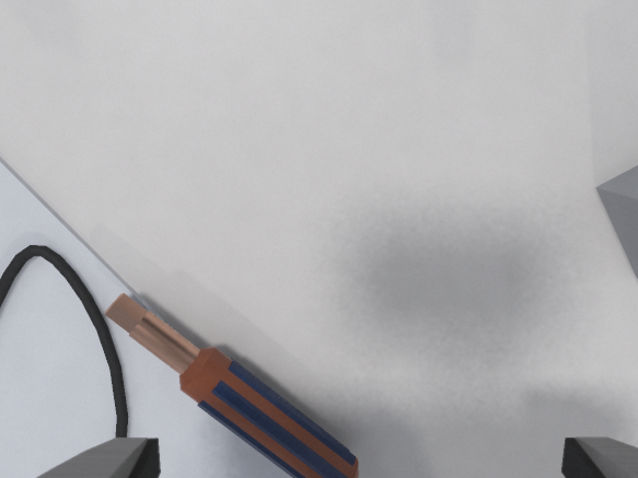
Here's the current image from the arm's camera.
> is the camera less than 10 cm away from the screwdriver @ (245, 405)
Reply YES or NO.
NO
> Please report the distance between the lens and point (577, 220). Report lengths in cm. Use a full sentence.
The range from the camera to point (577, 220) is 17.4 cm.
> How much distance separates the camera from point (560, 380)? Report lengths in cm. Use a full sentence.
Point (560, 380) lies at roughly 18.7 cm from the camera.
